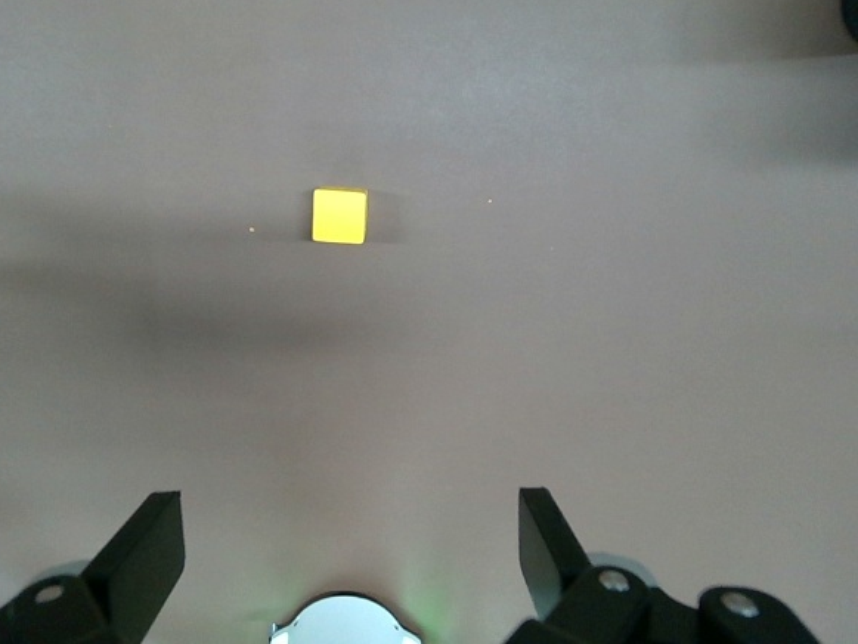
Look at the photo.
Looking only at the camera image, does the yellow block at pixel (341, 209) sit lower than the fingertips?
no
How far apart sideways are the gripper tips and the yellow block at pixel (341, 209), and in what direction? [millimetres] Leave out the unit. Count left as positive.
30
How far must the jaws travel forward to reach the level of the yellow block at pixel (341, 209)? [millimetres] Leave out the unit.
389
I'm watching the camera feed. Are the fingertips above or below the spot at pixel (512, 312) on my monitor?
below
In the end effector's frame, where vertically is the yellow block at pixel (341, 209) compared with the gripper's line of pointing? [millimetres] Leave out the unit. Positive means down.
-93
